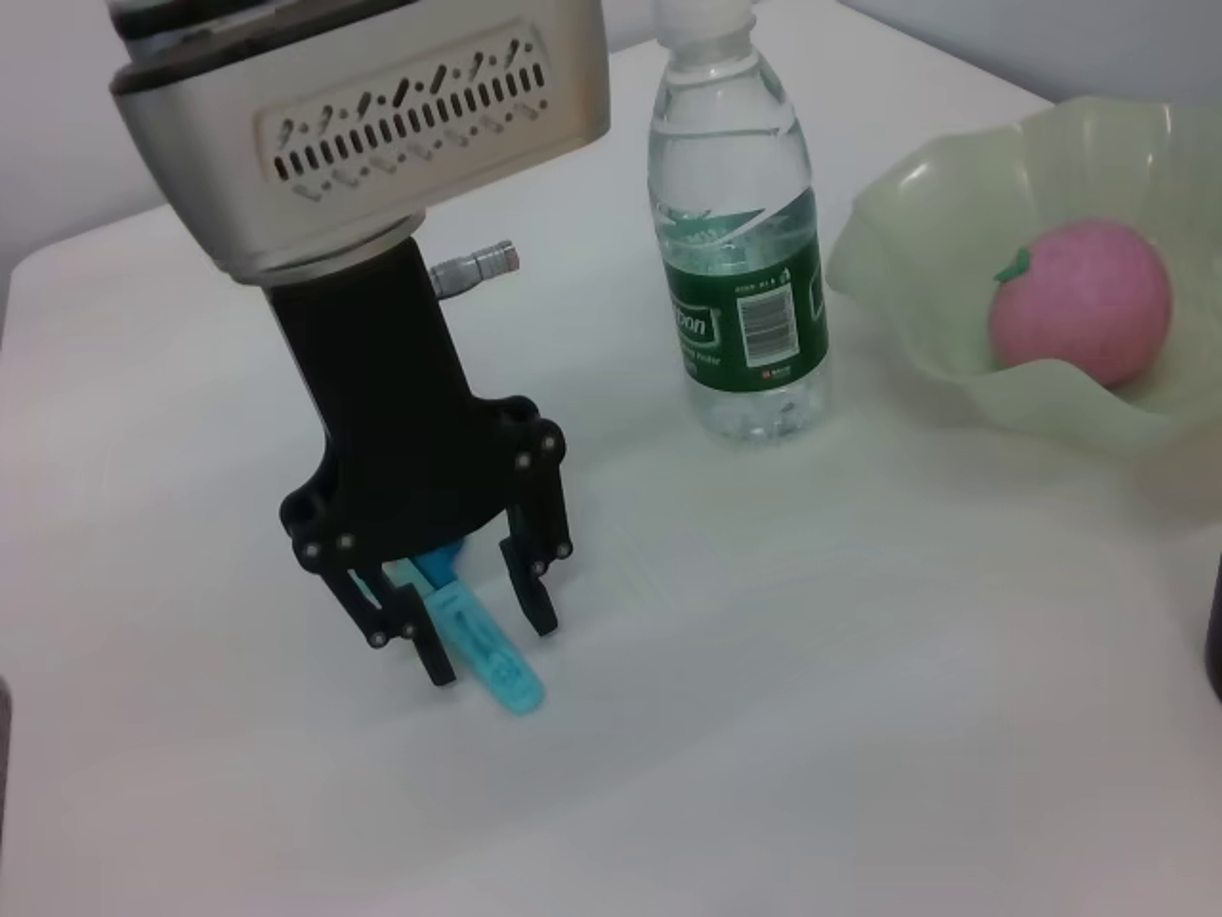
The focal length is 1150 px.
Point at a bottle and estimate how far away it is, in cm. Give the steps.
Location: (745, 251)
Endpoints: (656, 227), (815, 209)
Size in the image = √((815 − 656)² + (227 − 209)²) = 160 px
Physical size ≈ 5.8 cm
Depth = focal length × physical size / size in the image = 1150 × 5.8 / 160 = 41.7 cm
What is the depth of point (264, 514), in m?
0.495
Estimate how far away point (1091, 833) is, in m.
0.312
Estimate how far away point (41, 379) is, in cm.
63.0
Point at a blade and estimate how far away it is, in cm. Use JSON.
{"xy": [487, 658], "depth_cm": 39.6}
